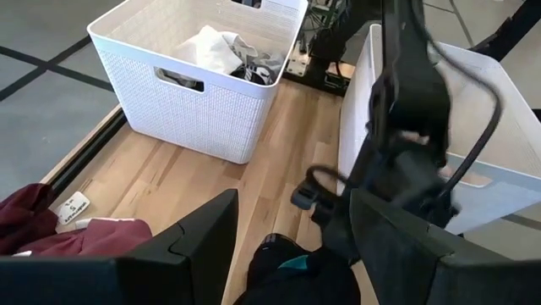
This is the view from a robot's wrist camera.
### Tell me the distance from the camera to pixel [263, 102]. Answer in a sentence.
It's roughly 41.4 centimeters from the lens.

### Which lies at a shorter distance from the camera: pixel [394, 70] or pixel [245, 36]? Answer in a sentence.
Pixel [394, 70] sits closer.

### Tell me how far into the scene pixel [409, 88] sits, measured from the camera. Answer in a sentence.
The depth is 26.4 centimeters.

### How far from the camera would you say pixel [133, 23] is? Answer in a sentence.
It's 49.9 centimeters away.

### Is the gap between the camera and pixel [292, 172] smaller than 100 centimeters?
yes

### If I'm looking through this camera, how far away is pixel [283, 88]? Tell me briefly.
Close to 75.4 centimeters.

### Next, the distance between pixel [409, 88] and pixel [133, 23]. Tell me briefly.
Around 48.7 centimeters.

